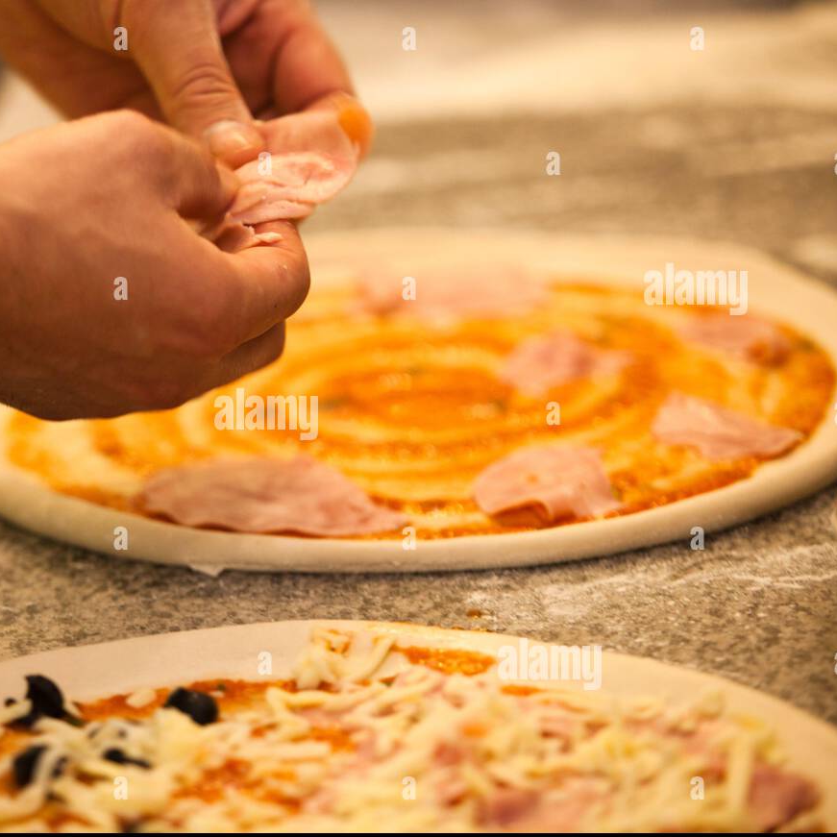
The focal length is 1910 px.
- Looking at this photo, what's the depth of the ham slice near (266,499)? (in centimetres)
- 62.8 cm
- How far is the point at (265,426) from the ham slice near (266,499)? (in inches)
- 2.8 in
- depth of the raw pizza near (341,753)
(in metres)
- 0.505 m
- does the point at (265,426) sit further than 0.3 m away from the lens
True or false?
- True
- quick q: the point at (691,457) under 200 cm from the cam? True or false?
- True
